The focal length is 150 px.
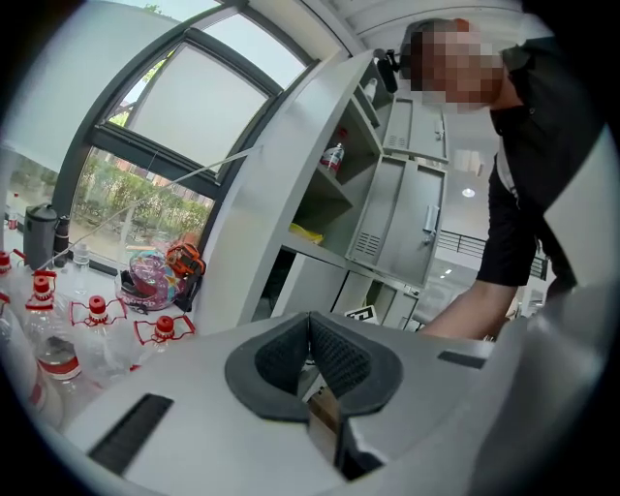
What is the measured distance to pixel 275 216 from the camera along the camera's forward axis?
27.2 cm

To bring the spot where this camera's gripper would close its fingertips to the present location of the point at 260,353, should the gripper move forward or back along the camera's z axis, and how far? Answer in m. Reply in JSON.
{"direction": "back", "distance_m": 0.054}

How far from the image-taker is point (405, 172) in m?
0.435

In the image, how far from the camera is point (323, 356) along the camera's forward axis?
0.284 ft

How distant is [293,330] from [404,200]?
1.691 ft

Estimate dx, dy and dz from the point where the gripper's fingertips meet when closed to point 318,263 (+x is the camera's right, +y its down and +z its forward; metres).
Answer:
(0.014, -0.008, 0.259)

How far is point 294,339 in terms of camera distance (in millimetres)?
85

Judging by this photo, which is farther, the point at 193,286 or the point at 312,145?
the point at 193,286

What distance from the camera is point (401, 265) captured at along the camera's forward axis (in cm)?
39.9

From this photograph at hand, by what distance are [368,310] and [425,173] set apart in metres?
0.517

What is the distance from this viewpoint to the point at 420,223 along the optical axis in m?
0.399

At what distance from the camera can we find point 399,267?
1.311 feet

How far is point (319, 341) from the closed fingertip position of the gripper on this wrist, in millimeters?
24

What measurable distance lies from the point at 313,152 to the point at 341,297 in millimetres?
454

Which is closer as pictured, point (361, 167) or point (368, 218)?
point (368, 218)

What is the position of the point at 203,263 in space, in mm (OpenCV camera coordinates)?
(-472, 84, 569)

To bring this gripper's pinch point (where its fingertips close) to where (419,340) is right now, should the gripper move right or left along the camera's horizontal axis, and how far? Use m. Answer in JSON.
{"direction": "right", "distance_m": 0.048}

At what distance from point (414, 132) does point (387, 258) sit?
0.551 meters

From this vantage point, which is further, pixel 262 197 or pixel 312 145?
pixel 262 197

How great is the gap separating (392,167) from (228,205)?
76.0 centimetres

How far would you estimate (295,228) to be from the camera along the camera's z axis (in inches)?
15.72

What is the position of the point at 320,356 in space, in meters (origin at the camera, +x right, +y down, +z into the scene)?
(0.008, 0.079, 0.090)

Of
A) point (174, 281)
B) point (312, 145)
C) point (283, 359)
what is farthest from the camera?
point (174, 281)

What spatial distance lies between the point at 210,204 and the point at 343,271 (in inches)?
32.40

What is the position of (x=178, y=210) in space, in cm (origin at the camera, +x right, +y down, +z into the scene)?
(-75.1, -19.9, 66.3)

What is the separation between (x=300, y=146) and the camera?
0.305 meters

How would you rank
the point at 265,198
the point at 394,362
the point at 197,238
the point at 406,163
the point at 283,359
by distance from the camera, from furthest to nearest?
the point at 197,238, the point at 406,163, the point at 265,198, the point at 283,359, the point at 394,362
